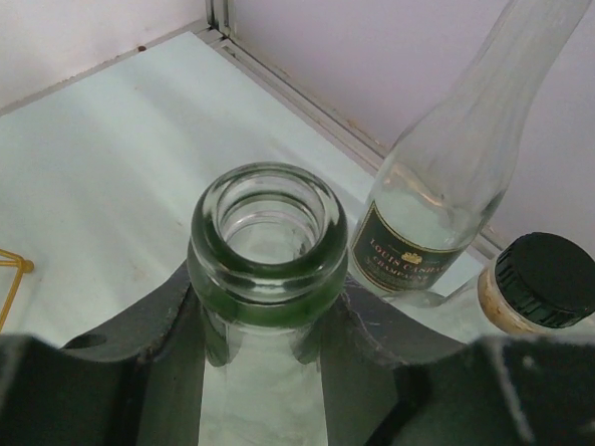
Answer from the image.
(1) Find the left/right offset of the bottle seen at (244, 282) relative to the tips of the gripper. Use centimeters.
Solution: Seen from the wrist camera, the bottle seen at (244, 282) is offset from the fingertips by 0.3 cm left.
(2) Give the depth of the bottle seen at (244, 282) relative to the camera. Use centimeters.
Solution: Measured from the camera, the bottle seen at (244, 282) is 8.0 cm away.
